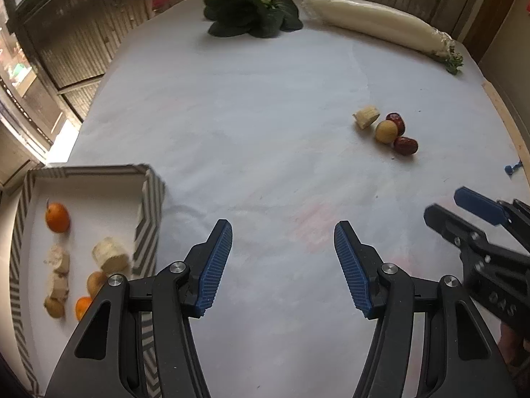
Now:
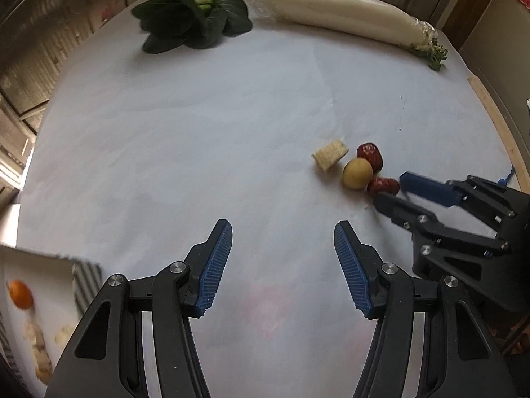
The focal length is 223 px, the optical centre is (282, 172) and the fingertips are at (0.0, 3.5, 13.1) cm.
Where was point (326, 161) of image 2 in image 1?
[364, 119]
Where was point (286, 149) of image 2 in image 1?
[333, 111]
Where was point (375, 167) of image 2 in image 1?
[400, 129]
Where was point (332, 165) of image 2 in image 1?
[368, 123]
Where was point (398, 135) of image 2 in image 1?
[418, 114]
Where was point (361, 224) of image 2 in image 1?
[389, 169]
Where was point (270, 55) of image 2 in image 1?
[318, 48]
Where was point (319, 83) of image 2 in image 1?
[357, 72]
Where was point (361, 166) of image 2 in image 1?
[389, 125]
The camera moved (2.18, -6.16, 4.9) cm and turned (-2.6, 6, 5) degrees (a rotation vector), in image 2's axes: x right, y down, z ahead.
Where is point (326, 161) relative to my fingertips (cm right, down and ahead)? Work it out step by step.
Match in image 1: (364, 119)
Lens distortion: too large to triangulate
Estimated depth ~ 16.8 cm
Right of the camera = (x - centre x) * depth / focal length = (326 - 282) * 16.8 / 223 = 3.3 cm
Down from the camera = (y - centre y) * depth / focal length = (161 - 172) * 16.8 / 223 = -0.8 cm
From the fingertips = (right, down, depth) - fingertips = (3.3, -0.8, 16.8) - (0.0, 3.5, 13.1) = (3.3, -4.3, 3.7) cm
Between the fingers? no
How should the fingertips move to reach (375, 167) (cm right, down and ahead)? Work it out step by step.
Match in image 1: (400, 129)
Lens distortion: too large to triangulate
Estimated depth ~ 17.5 cm
Right of the camera ~ 7.8 cm
Down from the camera ~ -0.4 cm
From the fingertips = (right, down, depth) - fingertips = (7.8, -0.4, 17.5) - (0.0, 3.5, 13.1) = (7.8, -3.9, 4.4) cm
Between the fingers? no
